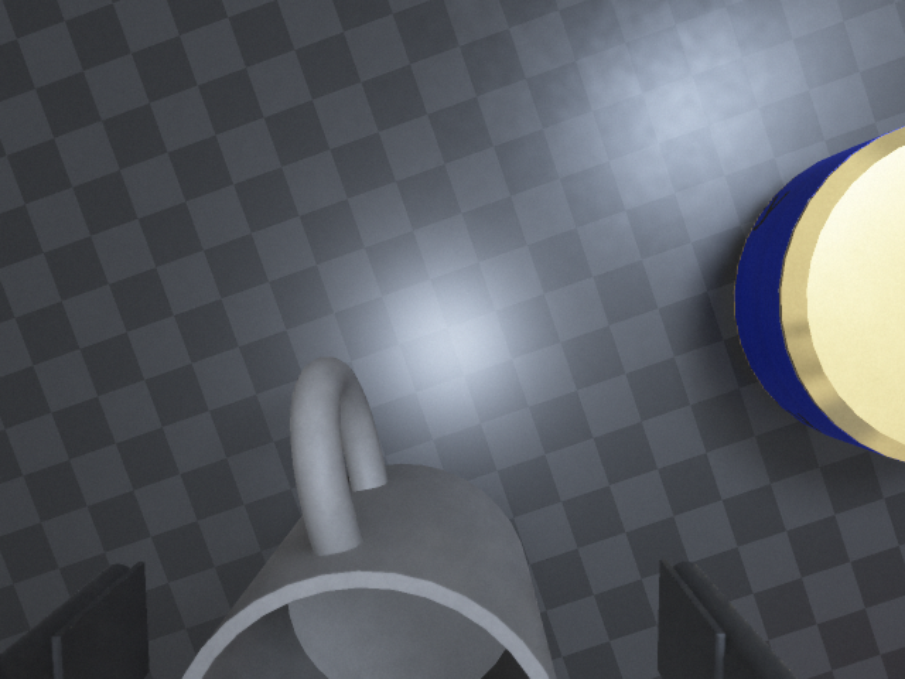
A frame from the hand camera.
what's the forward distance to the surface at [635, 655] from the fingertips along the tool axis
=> 6.4 centimetres
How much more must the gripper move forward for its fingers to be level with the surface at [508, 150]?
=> 6.8 centimetres
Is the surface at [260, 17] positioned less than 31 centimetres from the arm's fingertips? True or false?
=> true
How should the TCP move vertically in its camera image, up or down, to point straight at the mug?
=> up
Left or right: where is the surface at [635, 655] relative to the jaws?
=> right
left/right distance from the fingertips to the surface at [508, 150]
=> right by 2.6 centimetres
